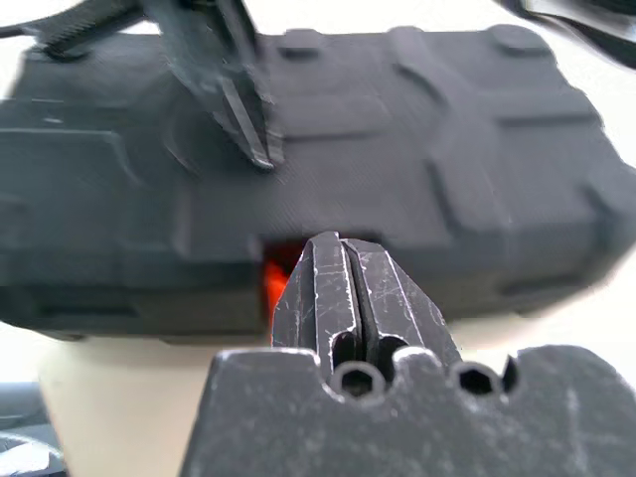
Of the latch at (270, 283) and pixel (364, 82), the one sitting further away is pixel (364, 82).
The image puts pixel (474, 91) at a depth of 0.151 meters.
Pixel (45, 362) sits 0.159 meters from the camera.
The distance between the lens and pixel (124, 310) is 0.131 meters.
The actual distance between pixel (253, 217) and the latch at (270, 283) is close to 0.022 meters.
